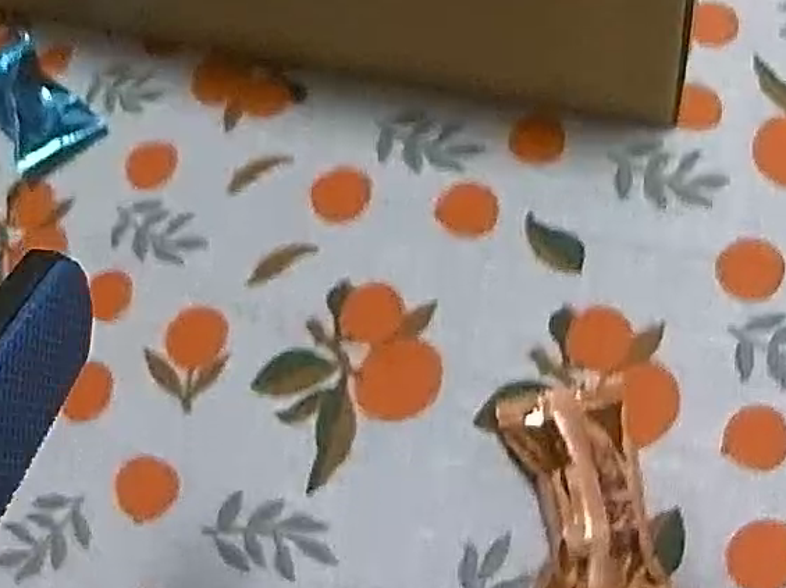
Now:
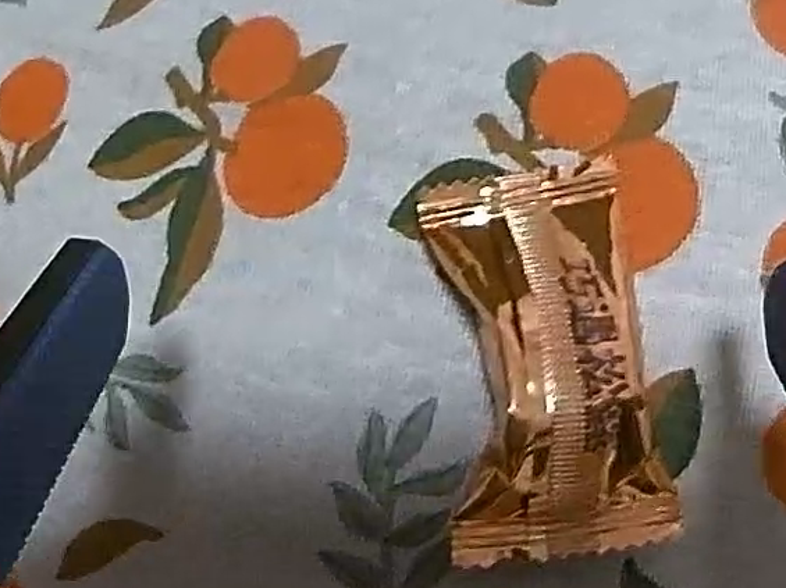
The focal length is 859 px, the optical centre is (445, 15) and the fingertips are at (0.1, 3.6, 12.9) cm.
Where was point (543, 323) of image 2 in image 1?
[581, 481]
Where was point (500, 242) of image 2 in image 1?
[550, 433]
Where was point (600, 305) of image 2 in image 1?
[616, 469]
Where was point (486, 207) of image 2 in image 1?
[539, 411]
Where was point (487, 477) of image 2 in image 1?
[547, 579]
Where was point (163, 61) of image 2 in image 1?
[302, 313]
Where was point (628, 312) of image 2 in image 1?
[634, 473]
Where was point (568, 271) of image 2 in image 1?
[595, 449]
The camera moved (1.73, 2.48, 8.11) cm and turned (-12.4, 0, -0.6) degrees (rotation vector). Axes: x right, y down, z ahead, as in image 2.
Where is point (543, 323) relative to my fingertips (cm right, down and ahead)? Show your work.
Same point in image 1: (581, 481)
Lens distortion: too large to triangulate
Depth by eye: about 13.0 cm
Right of the camera: about 1.6 cm
Down from the camera: about 4.9 cm
Offset = (right, down, depth) - fingertips = (1.6, 4.9, 13.0) - (0.1, 3.6, 12.9) = (1.5, 1.3, 0.1) cm
Would closing now pinch that exact spot? maybe
